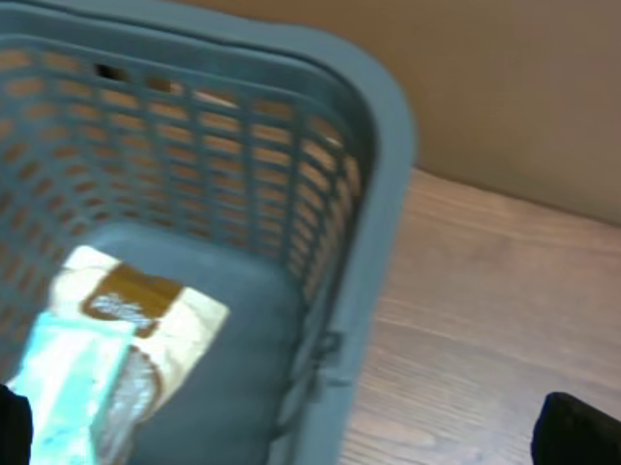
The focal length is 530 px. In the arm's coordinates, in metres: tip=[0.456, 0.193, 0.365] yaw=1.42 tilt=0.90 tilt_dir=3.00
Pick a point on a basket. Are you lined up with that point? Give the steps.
Basket: at (49, 117)
Where the gripper would land, going straight down: (278, 464)
Error right in the image ≈ -0.165 m
Error up in the image ≈ 0.222 m
Image right, in the arm's axes = (cos(yaw), sin(yaw)) = (cos(1.42), sin(1.42)) = (0.150, 0.989)
Image up, in the arm's axes = (-sin(yaw), cos(yaw)) = (-0.989, 0.150)
Move = error right · image right + error up · image up = -0.165 · (0.150, 0.989) + 0.222 · (-0.989, 0.150) = (-0.244, -0.130) m
Goal = tip + move = (0.456, 0.193) + (-0.244, -0.130) = (0.212, 0.063) m
Distance to move = √((-0.244)² + (-0.130)²) = 0.276 m
Lined up (within 0.02 m)? 0.276 ≥ 0.02, so no
